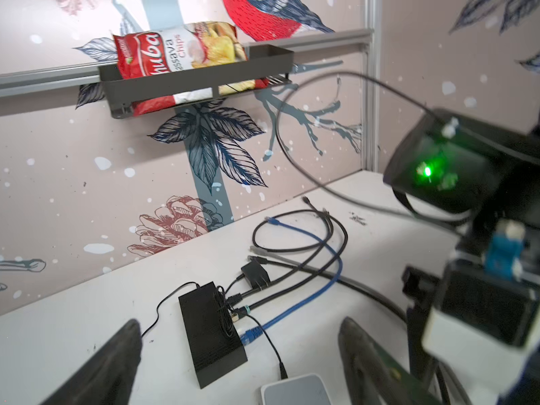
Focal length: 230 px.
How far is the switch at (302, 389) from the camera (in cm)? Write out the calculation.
True span ≈ 7.0 cm
Edges: (260, 389), (326, 389)
Apparent span = 326 − 260 = 66 px
Depth = focal length × true span ÷ apparent span = 230 × 7.0 ÷ 66 = 24.4 cm
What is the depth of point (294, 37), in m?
0.648
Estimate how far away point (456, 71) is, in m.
0.578
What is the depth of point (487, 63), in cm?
52.5
